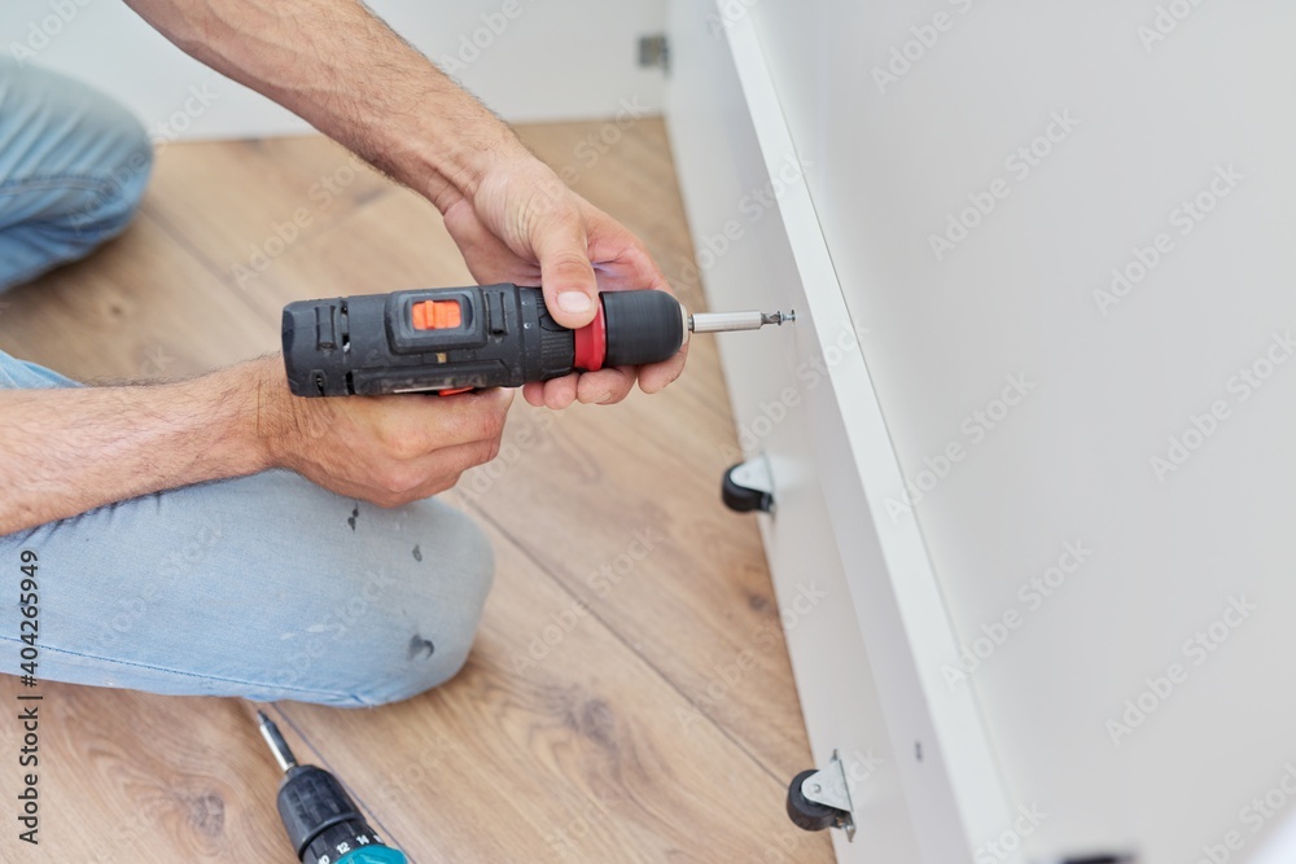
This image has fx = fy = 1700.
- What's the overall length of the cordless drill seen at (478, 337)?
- approximately 203 millimetres
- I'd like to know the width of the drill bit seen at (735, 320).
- approximately 7 millimetres
